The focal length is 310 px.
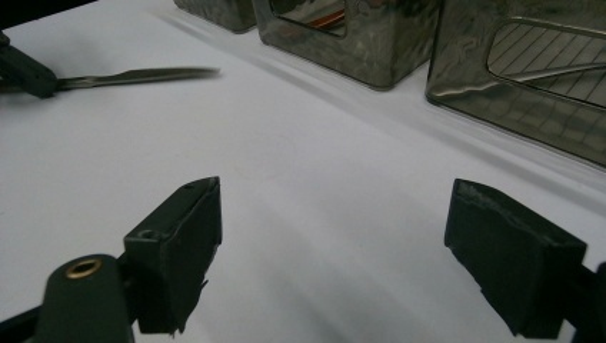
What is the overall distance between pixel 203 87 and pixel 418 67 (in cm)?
17.1

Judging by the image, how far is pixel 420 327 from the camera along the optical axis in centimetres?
11.6

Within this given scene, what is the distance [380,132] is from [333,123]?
3.1 centimetres

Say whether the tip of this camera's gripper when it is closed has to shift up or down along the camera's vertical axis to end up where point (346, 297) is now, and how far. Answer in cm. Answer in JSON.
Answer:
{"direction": "down", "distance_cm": 4.5}

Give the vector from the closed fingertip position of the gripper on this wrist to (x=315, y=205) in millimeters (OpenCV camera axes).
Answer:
(-2, 11, 49)

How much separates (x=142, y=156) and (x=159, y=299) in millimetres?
166

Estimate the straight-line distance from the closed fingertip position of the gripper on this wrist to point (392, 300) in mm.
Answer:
54

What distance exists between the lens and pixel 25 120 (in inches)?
10.14

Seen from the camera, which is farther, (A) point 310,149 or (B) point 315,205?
(A) point 310,149

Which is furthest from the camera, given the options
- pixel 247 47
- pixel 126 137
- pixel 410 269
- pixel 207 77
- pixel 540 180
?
pixel 247 47

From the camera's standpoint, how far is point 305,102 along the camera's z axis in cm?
22.4

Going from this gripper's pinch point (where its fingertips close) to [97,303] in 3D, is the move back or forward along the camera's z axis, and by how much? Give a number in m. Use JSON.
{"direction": "back", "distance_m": 0.061}

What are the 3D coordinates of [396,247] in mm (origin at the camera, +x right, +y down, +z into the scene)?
(42, 34, 139)

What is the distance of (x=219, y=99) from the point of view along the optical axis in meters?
0.241

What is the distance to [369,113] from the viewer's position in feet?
0.677

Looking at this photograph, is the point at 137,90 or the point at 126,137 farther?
the point at 137,90

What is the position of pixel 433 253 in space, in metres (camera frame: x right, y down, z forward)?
(0.057, 0.036, 0.135)

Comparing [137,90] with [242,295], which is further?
[137,90]

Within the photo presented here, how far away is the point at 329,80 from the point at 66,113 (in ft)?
0.718

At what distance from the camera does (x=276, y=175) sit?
7.06 inches

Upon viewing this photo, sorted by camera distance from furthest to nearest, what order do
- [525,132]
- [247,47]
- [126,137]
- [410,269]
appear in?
[247,47] → [126,137] → [525,132] → [410,269]

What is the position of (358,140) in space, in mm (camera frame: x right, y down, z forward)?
(34, -19, 190)

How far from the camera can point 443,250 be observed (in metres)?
0.135

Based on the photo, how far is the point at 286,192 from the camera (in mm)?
170

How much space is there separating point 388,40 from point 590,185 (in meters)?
0.132

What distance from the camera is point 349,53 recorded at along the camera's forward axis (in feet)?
0.726

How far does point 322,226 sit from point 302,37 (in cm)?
16.6
